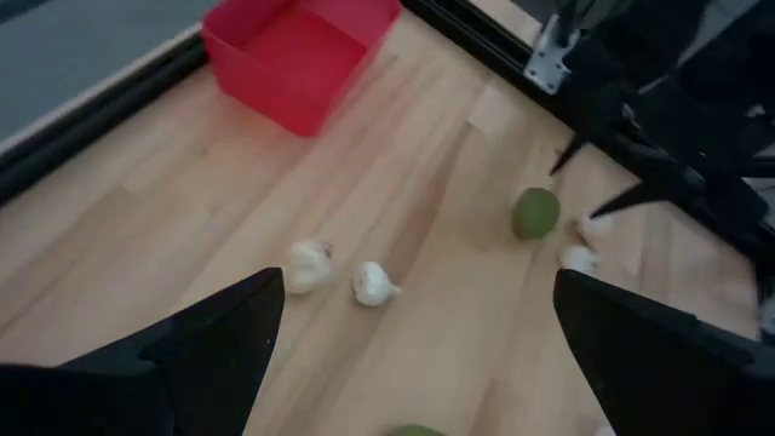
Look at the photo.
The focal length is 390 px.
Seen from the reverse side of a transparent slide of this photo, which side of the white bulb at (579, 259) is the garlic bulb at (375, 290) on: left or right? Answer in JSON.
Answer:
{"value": "right"}
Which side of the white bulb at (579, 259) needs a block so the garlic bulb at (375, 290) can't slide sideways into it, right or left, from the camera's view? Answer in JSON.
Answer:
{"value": "left"}
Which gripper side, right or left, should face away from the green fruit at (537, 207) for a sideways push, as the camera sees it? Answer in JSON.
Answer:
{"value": "left"}
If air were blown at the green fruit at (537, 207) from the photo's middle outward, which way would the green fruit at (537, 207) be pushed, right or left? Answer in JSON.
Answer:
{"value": "right"}
